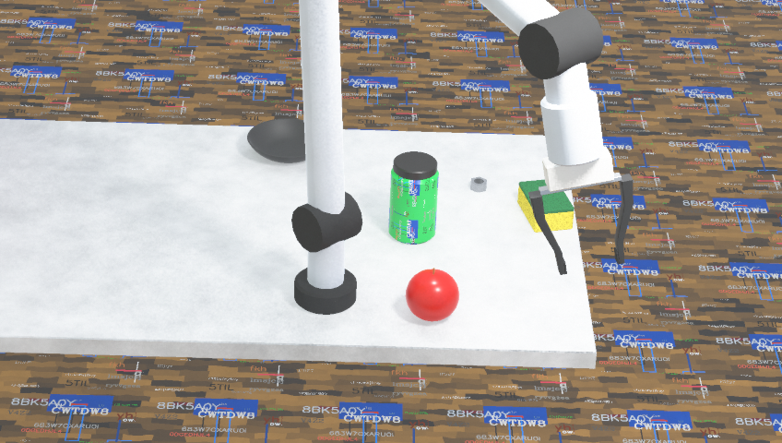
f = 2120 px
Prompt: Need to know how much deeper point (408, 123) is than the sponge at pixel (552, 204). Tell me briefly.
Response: From the camera, point (408, 123) is more distant than the sponge at pixel (552, 204) by 2.00 meters.

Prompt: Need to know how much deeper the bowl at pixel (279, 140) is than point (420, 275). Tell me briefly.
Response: From the camera, the bowl at pixel (279, 140) is more distant than point (420, 275) by 0.47 meters.

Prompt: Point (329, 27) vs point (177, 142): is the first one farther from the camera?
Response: No

